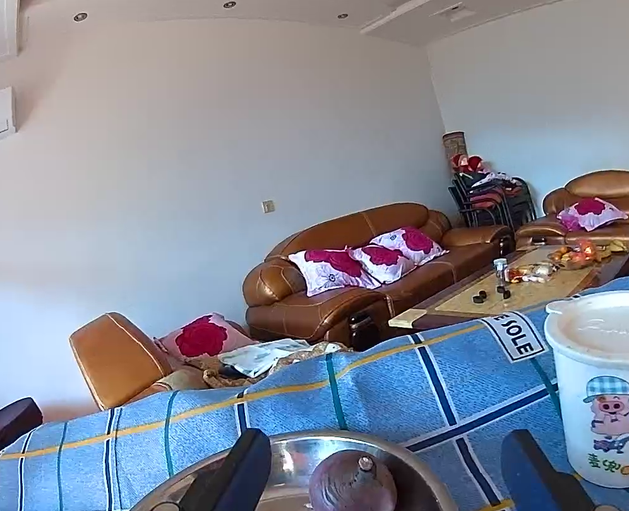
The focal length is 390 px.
<question>Tell me the distance from the camera to pixel <202, 321>. (in metres) Tell me briefly.</question>
<answer>I'd say 2.08 m.</answer>
<question>Is pixel <407, 402> further away from the camera than pixel <89, 376>? Answer yes or no.</question>
<answer>No</answer>
<question>Which is closer to where the photo was taken from, pixel <563, 23> or pixel <54, 372>? Tell me briefly.</question>
<answer>pixel <54, 372></answer>
<question>checking depth order, pixel <103, 266> or pixel <319, 190> nearer the camera? Tell me briefly.</question>
<answer>Going with pixel <103, 266>.</answer>
<question>I need the actual distance from pixel <103, 266> to pixel <407, 402>, not the on-screen one. (in metres) Tell me briefly.</question>
<answer>That's roughly 2.44 m.</answer>
<question>What's the spatial distance between pixel <202, 321> and pixel <319, 190> in metres? Tell me briefly.</question>
<answer>The distance is about 1.61 m.</answer>
